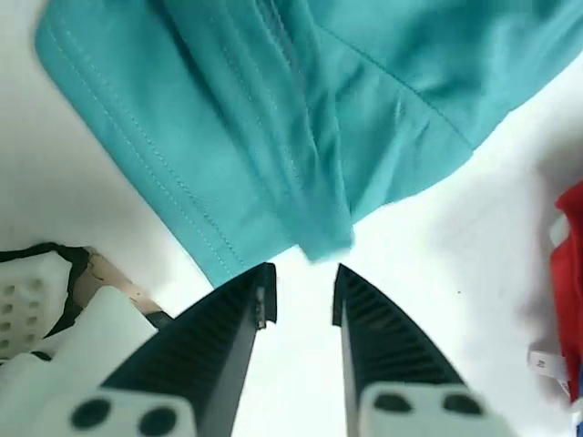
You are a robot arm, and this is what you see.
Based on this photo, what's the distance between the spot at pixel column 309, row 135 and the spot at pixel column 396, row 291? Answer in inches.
I'd say 3.3 in.

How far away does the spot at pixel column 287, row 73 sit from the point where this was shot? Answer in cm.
15.1 cm from the camera.

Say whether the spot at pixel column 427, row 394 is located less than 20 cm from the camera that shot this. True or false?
true

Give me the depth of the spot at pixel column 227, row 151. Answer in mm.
161 mm from the camera.

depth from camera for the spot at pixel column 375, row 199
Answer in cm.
About 17.2 cm from the camera.

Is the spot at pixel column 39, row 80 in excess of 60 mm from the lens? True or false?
true

